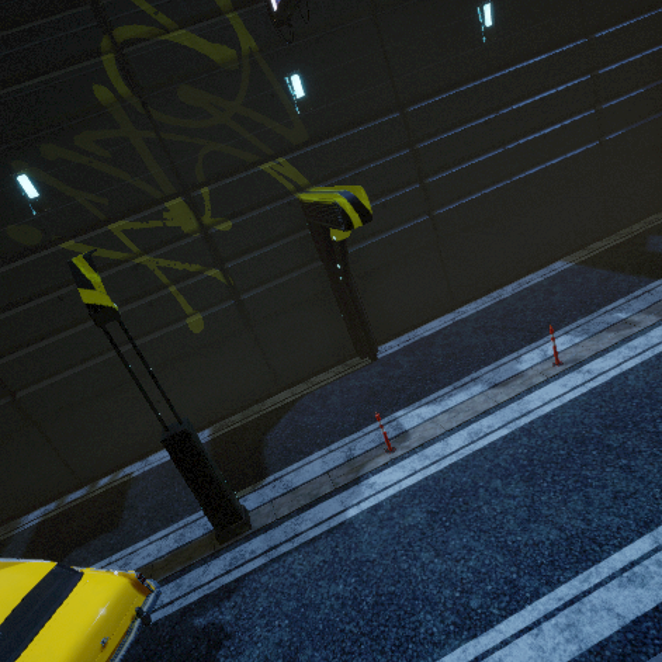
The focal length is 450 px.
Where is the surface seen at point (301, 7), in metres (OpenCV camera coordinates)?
(-0.67, -7.50, 10.54)

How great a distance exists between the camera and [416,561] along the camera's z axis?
6.68 metres

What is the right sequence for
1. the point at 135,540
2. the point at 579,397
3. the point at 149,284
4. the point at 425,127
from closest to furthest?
the point at 579,397 < the point at 135,540 < the point at 149,284 < the point at 425,127

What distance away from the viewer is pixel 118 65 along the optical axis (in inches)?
392

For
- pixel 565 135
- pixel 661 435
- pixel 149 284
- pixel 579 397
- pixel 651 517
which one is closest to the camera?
pixel 651 517

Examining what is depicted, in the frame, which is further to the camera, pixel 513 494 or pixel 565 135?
pixel 565 135

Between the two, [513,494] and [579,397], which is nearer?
[513,494]

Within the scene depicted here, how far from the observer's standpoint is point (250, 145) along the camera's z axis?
11270mm

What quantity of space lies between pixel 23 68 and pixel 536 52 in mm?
12883

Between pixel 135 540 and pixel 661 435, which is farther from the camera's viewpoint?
pixel 135 540

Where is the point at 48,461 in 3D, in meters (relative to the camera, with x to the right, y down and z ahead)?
(-7.54, 3.50, 12.12)

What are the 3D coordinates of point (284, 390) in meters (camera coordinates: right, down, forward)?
(-1.36, 1.75, 13.29)

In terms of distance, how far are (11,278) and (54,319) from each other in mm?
1237

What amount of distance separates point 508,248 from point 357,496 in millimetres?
9538

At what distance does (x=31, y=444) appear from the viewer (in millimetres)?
11884

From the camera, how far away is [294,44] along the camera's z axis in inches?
429

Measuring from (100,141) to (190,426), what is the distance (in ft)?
23.2

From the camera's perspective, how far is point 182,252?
11.3 m

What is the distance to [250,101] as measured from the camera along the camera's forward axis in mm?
11006

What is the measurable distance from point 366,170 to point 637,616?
10.6 m

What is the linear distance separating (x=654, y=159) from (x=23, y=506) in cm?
2170

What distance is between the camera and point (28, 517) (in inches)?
472

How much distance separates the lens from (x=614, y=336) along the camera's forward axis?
9793 mm
